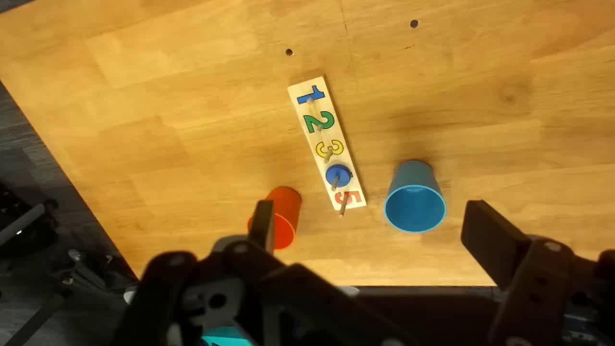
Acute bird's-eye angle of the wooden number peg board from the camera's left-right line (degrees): 71
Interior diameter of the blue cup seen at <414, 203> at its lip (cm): 7
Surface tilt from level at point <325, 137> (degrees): 1
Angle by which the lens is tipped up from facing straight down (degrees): 35
